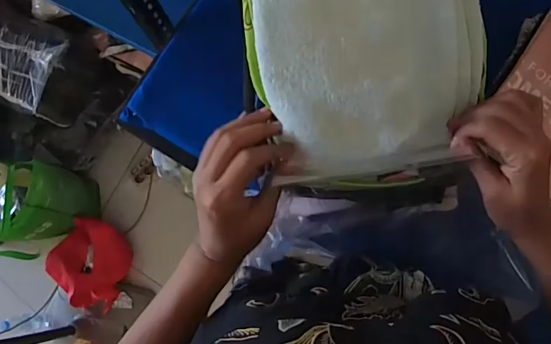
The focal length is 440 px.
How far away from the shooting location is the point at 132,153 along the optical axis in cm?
141.0

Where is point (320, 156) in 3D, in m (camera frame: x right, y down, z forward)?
(0.035, -0.011, 0.338)

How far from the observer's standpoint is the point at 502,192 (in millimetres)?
297

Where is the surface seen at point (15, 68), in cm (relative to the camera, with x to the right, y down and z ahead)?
(-74.2, -27.5, 106.1)

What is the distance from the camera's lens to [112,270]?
1303 mm

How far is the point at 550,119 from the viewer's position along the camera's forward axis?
52.6 cm

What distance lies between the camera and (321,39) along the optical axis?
311mm

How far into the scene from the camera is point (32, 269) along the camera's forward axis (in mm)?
1391

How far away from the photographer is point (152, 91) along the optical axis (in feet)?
2.245

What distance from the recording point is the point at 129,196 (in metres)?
1.397

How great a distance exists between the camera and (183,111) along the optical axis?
2.207 feet

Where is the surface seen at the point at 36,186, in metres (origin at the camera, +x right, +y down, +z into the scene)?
(-0.679, 0.064, 1.123)
